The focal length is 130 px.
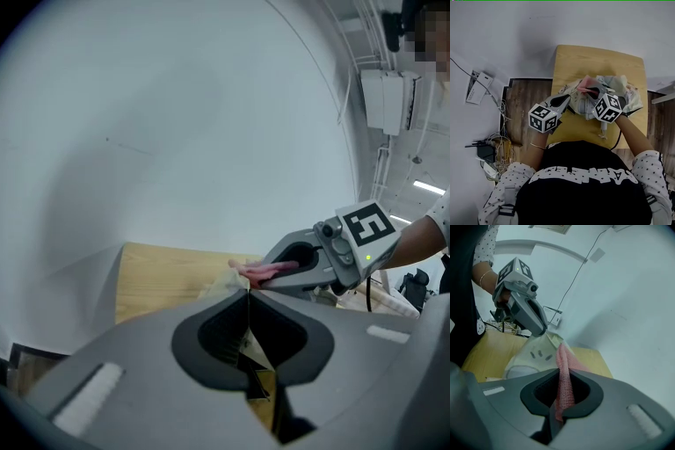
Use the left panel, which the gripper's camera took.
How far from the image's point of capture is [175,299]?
0.243 metres

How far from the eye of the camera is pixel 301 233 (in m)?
0.190

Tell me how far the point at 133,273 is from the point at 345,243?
0.385 metres

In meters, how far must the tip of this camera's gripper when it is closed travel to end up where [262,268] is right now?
0.071

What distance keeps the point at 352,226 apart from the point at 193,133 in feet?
1.430

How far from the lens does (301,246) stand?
0.179 metres

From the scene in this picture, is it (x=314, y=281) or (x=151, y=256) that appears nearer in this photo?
(x=314, y=281)

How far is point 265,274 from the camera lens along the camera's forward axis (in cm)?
16.6

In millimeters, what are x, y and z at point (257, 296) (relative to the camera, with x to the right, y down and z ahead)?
(23, 55, 92)

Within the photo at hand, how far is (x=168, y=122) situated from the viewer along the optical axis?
30.0cm

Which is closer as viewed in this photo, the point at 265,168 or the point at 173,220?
the point at 173,220

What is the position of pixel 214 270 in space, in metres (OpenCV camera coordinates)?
(-0.036, 0.141, 0.407)

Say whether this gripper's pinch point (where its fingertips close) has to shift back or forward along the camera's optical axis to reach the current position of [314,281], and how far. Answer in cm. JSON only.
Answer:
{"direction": "forward", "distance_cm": 2.9}

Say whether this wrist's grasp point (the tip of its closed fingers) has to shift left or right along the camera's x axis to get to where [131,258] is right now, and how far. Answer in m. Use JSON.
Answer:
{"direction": "left", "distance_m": 0.257}

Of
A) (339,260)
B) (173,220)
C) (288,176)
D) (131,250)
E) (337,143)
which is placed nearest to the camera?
(339,260)

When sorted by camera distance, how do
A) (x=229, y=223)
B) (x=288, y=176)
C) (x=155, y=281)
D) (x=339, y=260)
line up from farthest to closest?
(x=288, y=176), (x=229, y=223), (x=155, y=281), (x=339, y=260)

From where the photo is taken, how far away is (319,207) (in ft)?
3.192

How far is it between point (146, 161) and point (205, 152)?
17.1 cm

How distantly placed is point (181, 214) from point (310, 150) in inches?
32.52

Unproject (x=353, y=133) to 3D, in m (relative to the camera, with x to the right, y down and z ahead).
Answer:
(1.666, -1.261, 1.040)

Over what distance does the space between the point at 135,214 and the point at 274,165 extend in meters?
0.570

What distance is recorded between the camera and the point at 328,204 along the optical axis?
1.084 m

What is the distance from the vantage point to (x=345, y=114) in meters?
0.797

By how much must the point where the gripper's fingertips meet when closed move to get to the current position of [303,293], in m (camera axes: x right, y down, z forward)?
(0.078, 0.044, 0.043)

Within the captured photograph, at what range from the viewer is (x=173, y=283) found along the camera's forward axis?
28.6 cm

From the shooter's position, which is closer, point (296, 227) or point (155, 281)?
point (155, 281)

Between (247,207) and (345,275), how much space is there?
459 mm
